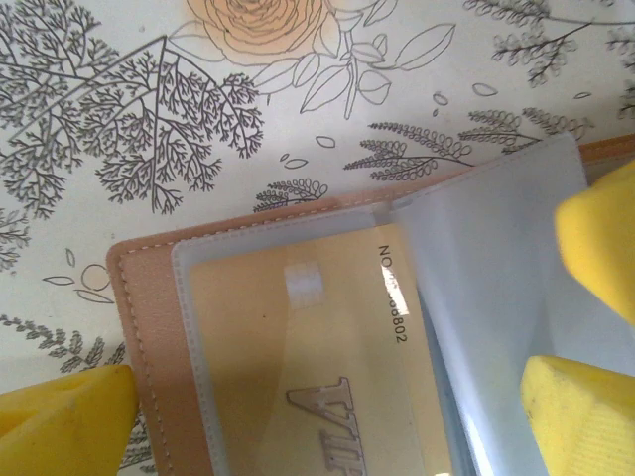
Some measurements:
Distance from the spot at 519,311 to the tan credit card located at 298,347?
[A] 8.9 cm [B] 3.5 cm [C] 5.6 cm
[C] 5.6 cm
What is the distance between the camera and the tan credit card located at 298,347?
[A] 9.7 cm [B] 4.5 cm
[A] 9.7 cm
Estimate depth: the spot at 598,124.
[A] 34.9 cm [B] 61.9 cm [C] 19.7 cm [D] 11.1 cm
[D] 11.1 cm
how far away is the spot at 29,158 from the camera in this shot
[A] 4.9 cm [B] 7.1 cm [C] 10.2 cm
[C] 10.2 cm
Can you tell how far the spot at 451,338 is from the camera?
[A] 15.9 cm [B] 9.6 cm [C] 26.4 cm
[B] 9.6 cm
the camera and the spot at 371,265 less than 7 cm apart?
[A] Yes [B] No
[B] No
